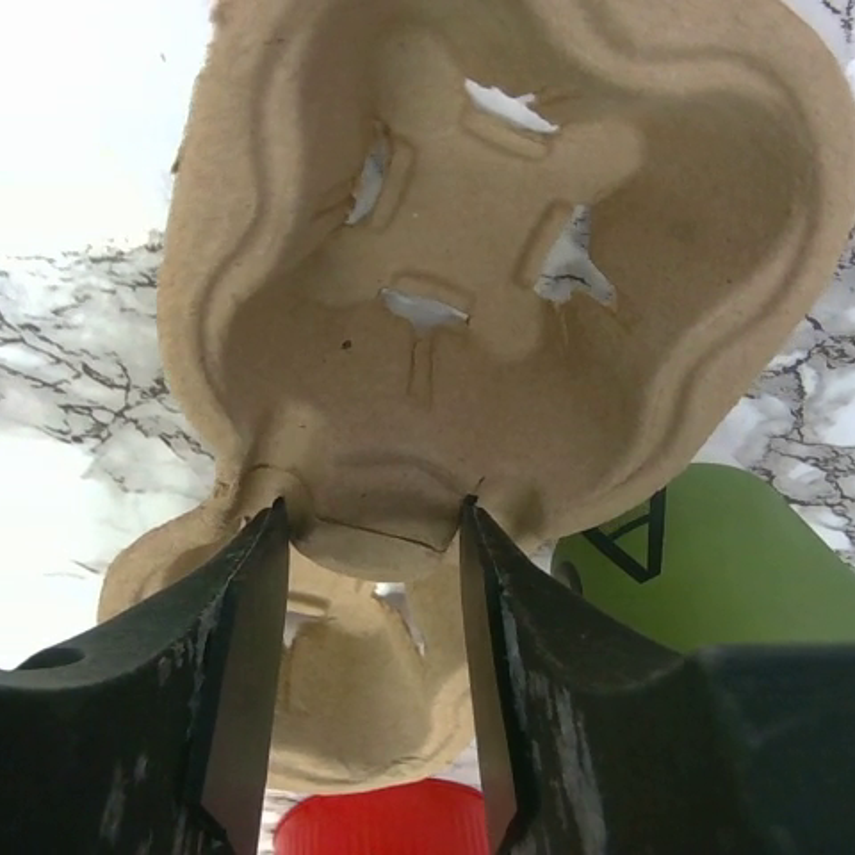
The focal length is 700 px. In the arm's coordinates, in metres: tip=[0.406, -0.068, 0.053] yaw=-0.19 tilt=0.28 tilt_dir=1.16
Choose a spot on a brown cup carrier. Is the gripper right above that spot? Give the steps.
Brown cup carrier: at (376, 364)
Where the gripper would land: (375, 523)
Gap right in the picture ≈ 0.002 m
Gap up in the picture ≈ 0.030 m
Picture right, in the arm's axes = (cos(yaw), sin(yaw)) = (cos(-0.19), sin(-0.19)) = (0.982, -0.189)
Picture up, in the arm's axes = (-sin(yaw), cos(yaw)) = (0.189, 0.982)
Move = gap right · picture right + gap up · picture up = 0.002 · (0.982, -0.189) + 0.030 · (0.189, 0.982) = (0.008, 0.029) m
Goal = tip + move = (0.406, -0.068) + (0.008, 0.029) = (0.414, -0.039) m
Length of the move = √(0.008² + 0.029²) = 0.030 m
Lined up (within 0.02 m)? 0.030 ≥ 0.02, so no
